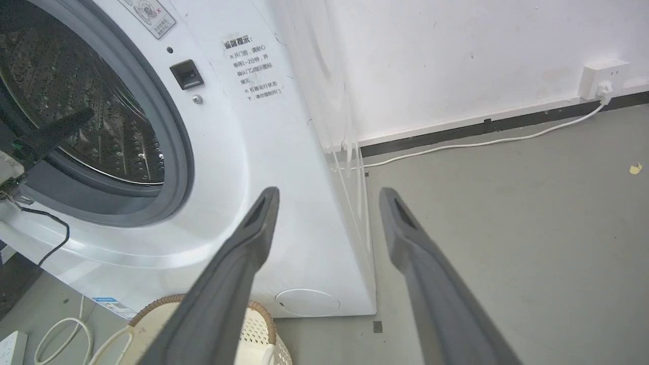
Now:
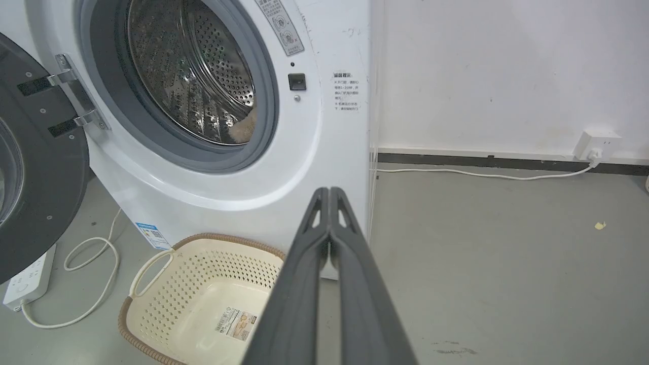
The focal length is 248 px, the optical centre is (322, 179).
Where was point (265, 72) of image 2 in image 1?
[142, 75]
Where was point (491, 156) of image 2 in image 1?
[487, 120]
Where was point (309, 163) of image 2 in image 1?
[247, 186]
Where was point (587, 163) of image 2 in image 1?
[597, 101]
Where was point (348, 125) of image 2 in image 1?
[277, 120]
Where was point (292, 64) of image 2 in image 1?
[169, 50]
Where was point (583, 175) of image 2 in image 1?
[596, 116]
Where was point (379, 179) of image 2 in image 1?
[369, 176]
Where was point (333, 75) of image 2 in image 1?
[224, 46]
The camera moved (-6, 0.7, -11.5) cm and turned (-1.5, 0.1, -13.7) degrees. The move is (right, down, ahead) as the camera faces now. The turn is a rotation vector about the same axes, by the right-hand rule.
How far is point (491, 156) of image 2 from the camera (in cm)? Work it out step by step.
Same point in image 1: (487, 120)
Lens distortion: small
Without the rotation = (487, 120) rotated by (1.5, -0.1, 13.7) degrees = (497, 154)
Shift in x = 497 - 491 = 6 px, too small to triangulate
Estimated depth ≈ 83.6 cm
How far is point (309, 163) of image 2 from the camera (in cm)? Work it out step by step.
Same point in image 1: (247, 186)
Lens distortion: small
Without the rotation = (247, 186) rotated by (1.5, -0.1, 13.7) degrees = (248, 162)
Shift in x = 248 - 309 = -61 px
Pixels from centre = 248 - 322 = -74 px
Depth = (focal length · move right - pixels from centre · move ahead) / shift = (248 · (-6) - (-74) · (-11.5)) / (-61) = (-1488 - 851) / (-61) = -2339 / (-61) = 38.3 cm
